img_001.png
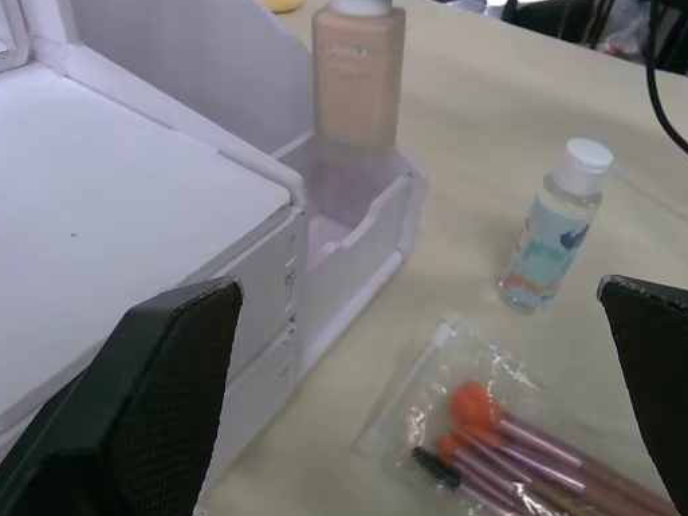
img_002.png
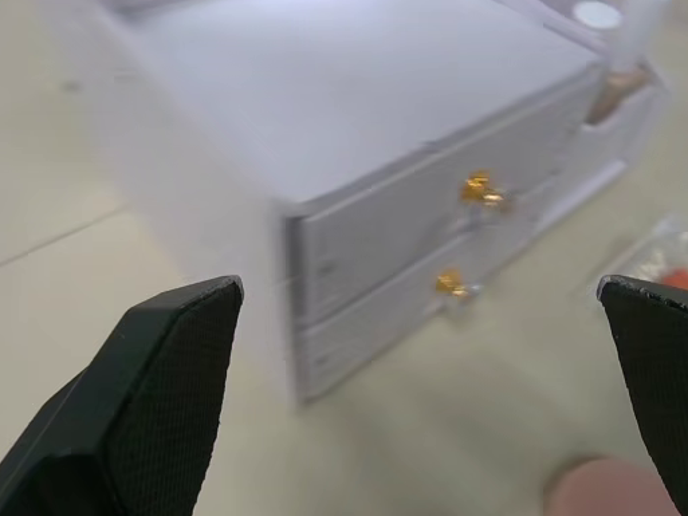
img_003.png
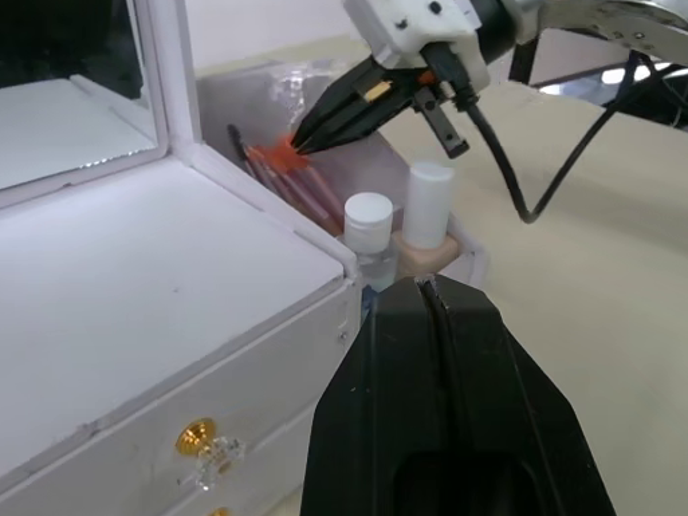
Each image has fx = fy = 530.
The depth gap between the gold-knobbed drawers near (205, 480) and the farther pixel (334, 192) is 138 mm.
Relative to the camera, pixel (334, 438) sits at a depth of 62 mm.
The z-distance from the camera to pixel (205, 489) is 187 mm.
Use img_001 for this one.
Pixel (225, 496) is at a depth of 216 mm.
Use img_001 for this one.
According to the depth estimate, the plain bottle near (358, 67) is 217 mm from the camera.
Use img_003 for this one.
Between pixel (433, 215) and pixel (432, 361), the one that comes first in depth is pixel (432, 361).
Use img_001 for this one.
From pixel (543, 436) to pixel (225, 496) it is 143 mm.
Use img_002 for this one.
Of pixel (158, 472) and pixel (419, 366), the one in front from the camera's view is pixel (158, 472).
